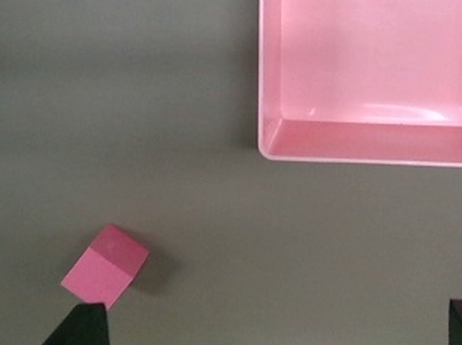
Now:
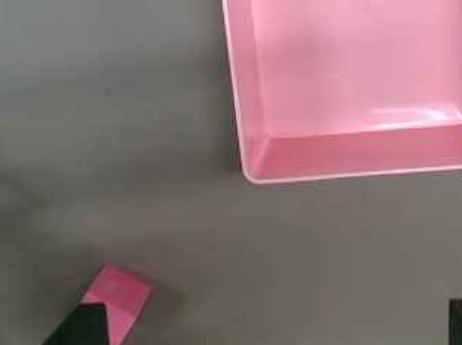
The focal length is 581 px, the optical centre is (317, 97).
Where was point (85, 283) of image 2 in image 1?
[86, 240]
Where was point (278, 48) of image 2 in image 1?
[302, 32]
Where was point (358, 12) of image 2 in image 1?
[383, 7]
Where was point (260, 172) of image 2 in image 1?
[274, 149]
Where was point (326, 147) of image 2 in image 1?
[338, 133]
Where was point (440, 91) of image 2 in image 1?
[452, 93]
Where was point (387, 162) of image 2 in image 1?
[397, 153]
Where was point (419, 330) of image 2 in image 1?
[403, 321]
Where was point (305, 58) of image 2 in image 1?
[327, 46]
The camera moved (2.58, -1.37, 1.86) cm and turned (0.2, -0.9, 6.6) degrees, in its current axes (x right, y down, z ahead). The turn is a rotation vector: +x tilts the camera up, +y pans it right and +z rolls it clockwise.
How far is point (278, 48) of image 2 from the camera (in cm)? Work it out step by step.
Match in image 1: (302, 32)
Lens distortion: small
Corrected for the turn = (302, 32) rotated by (-0.2, 0.9, -6.6) degrees = (304, 36)
Parallax in x = 304 - 278 = 26 px
Pixels from centre = 304 - 317 = -13 px
Depth = (focal length * move right - pixels from centre * move ahead) / parallax = (581 * 2.58 - (-13) * 1.86) / 26 = (1498.98 - (-24.18)) / 26 = 1523.16 / 26 = 58.6 cm
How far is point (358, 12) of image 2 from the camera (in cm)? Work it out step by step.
Match in image 1: (383, 7)
Lens distortion: small
Corrected for the turn = (383, 7) rotated by (-0.2, 0.9, -6.6) degrees = (382, 1)
Parallax in x = 382 - 358 = 24 px
Pixels from centre = 382 - 317 = 65 px
Depth = (focal length * move right - pixels from centre * move ahead) / parallax = (581 * 2.58 - 65 * 1.86) / 24 = (1498.98 - 120.9) / 24 = 1378.08 / 24 = 57.4 cm
